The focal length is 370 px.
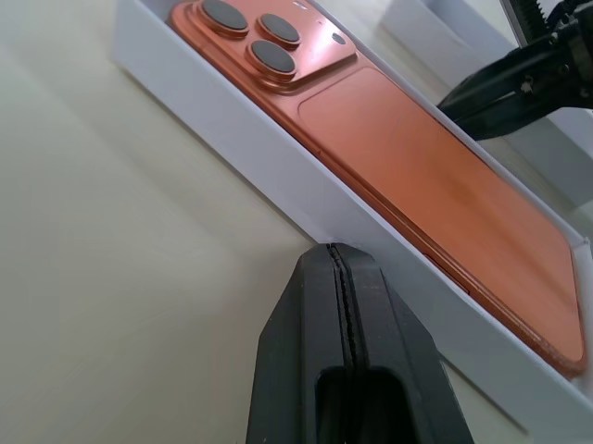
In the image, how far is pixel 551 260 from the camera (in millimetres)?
125

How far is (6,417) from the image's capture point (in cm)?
6.1

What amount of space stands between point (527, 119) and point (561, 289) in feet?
0.286

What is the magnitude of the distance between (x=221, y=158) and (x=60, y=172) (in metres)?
0.040

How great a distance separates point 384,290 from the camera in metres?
0.070

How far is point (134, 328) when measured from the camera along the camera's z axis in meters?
0.075

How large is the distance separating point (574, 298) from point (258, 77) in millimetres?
118

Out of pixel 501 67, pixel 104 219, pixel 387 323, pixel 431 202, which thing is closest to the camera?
pixel 387 323

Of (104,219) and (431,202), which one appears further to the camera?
(431,202)

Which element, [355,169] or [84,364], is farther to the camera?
[355,169]

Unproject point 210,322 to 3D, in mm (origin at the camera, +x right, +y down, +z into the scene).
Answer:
(-19, 22, 81)

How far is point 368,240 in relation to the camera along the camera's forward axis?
91mm

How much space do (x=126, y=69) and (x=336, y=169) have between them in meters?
0.072

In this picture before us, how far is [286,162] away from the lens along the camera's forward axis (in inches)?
3.80

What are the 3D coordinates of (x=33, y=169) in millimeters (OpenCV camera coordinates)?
(-61, -12, 83)

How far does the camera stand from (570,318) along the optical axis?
10.5cm

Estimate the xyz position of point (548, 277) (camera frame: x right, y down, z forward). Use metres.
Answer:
(0.079, 0.017, 0.115)

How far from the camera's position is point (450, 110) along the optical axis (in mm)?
173

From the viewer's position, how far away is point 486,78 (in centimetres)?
16.3

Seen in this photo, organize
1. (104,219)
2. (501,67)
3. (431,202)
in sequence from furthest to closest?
(501,67), (431,202), (104,219)

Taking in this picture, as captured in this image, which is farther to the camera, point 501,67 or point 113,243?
point 501,67
